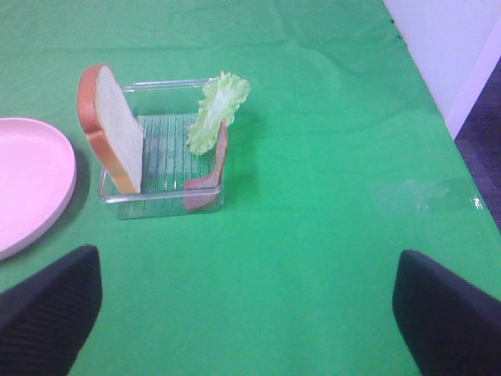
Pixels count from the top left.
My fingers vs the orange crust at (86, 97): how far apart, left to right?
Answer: Left 15.2cm.
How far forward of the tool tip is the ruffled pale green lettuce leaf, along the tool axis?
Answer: 39.2cm.
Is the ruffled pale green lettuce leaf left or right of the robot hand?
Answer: Left.
